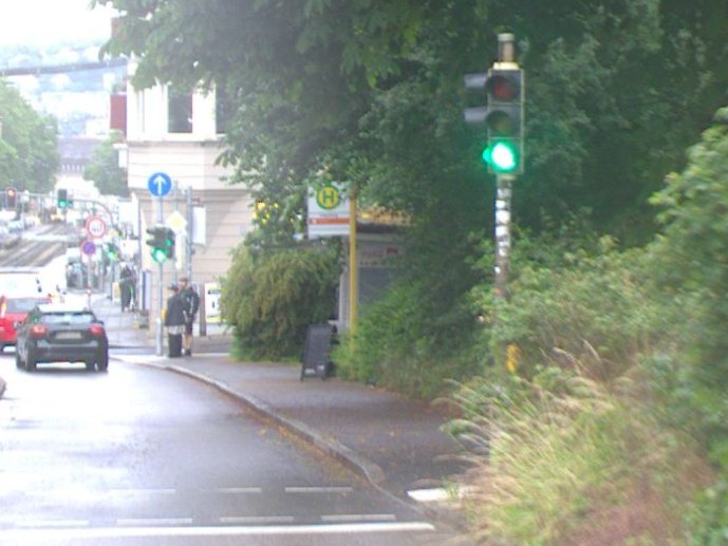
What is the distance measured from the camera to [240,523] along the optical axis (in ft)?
84.2

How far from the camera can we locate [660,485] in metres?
18.9

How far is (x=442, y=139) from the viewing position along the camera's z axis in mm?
43961

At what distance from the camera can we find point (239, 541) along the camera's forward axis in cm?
2377

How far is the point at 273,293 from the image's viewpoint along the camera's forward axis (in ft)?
258

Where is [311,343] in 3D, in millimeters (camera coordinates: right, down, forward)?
(-1149, 1530, 78538)

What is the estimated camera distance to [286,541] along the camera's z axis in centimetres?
2373

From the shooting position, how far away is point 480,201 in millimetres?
46033

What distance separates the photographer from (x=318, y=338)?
256 feet

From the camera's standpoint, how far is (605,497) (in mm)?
19710

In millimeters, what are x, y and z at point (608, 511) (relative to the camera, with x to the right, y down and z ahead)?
(1312, 1272, 19458)
